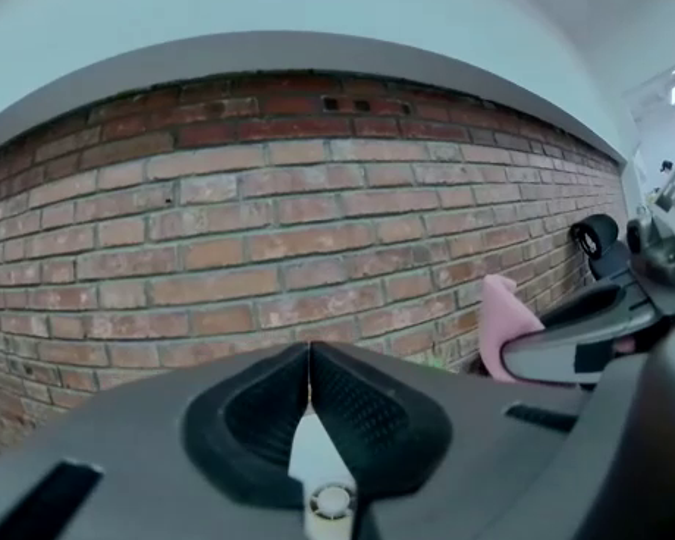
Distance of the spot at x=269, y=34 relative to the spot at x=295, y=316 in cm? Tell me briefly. Around 48.6 centimetres.
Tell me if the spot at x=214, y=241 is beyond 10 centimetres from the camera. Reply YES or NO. YES
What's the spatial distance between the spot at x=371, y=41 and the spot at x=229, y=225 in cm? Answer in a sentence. I'd say 42.7 centimetres.
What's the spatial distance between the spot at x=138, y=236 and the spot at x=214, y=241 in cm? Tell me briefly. Somewhere around 14.8 centimetres.
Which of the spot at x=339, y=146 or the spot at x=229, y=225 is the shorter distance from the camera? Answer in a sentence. The nearer one is the spot at x=229, y=225.
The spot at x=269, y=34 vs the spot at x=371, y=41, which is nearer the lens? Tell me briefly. The spot at x=269, y=34, it seems.
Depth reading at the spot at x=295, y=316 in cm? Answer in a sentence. That's 38.3 centimetres.
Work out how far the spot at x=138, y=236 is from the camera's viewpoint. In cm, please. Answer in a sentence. It's 29.4 centimetres away.
